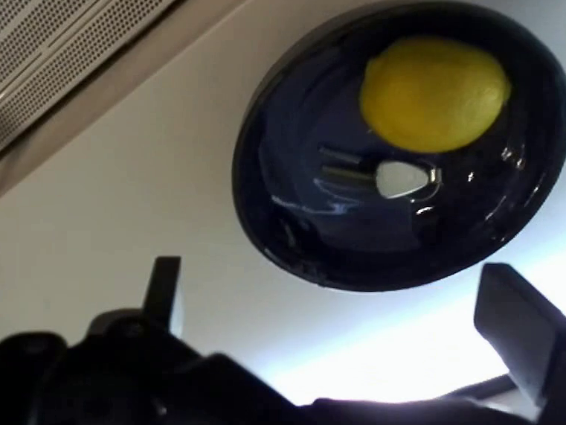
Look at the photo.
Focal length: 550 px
**Question:** Tell me: the spot at pixel x=173, y=109 or the spot at pixel x=500, y=331, which is nearer the camera?
**Answer:** Pretty sure it's the spot at pixel x=500, y=331.

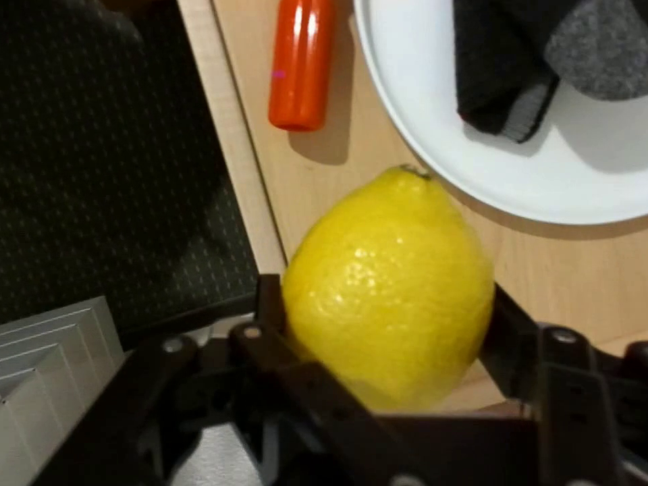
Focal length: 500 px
**Question:** Tell me: the spot at pixel x=154, y=391 or the spot at pixel x=393, y=312, which is nearer the camera?
**Answer:** Pretty sure it's the spot at pixel x=154, y=391.

